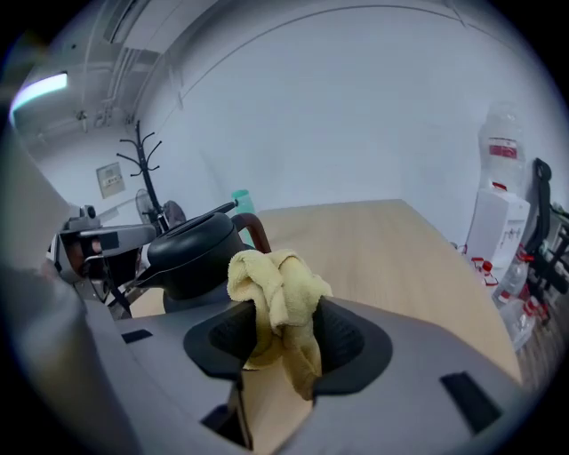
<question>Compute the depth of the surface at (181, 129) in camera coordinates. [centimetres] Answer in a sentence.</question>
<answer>The range from the camera to the surface at (181, 129) is 111.4 cm.</answer>
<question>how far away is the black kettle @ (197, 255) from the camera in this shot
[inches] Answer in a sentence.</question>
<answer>The camera sees the black kettle @ (197, 255) at a depth of 3.6 in.</answer>
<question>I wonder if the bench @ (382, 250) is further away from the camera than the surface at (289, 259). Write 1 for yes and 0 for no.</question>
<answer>1</answer>
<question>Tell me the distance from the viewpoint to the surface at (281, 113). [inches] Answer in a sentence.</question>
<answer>The surface at (281, 113) appears at a camera distance of 29.6 in.</answer>
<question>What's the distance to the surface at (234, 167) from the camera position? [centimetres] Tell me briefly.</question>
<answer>The depth of the surface at (234, 167) is 106.7 cm.</answer>
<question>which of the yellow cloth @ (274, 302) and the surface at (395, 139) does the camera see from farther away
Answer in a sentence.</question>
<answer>Between the yellow cloth @ (274, 302) and the surface at (395, 139), the object deeper in the scene is the surface at (395, 139).</answer>
